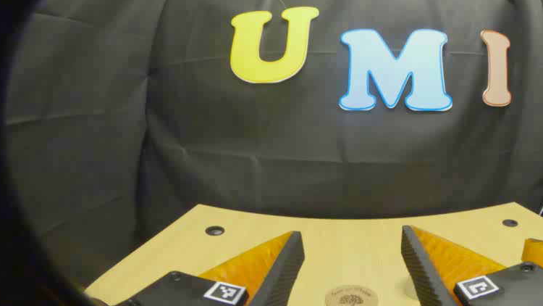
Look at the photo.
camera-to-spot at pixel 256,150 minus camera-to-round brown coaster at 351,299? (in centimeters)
53.2
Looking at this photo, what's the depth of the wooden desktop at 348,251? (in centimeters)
52.9
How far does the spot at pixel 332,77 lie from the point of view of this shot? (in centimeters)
76.7
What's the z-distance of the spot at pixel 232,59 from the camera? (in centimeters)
86.4
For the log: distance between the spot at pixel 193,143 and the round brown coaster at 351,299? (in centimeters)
85.7
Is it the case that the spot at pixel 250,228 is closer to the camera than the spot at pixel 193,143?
Yes.
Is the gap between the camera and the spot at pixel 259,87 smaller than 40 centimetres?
No.
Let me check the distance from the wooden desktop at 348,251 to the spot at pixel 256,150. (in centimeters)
52.6
